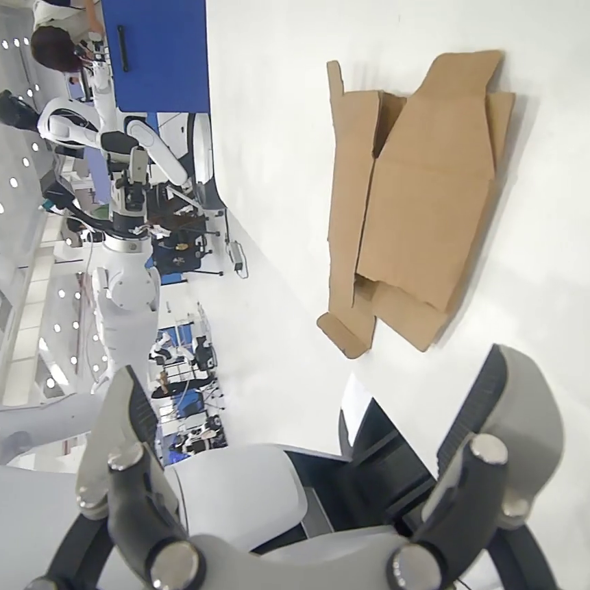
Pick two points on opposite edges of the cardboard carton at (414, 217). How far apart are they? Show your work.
True span ≈ 16.3 cm
Edges: (410, 343), (420, 85)
Span in pixels = √((420 − 410)² + (343 − 85)²) = 258 px
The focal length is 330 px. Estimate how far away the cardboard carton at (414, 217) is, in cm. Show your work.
Depth = focal length × true span / span in pixels = 330 × 16.3 / 258 = 20.8 cm
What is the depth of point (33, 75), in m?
5.147
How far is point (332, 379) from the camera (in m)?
1.759
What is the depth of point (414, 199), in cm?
20.5
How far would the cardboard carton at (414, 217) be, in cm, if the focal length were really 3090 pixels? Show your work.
Depth = focal length × true span / span in pixels = 3090 × 16.3 / 258 = 195.2 cm
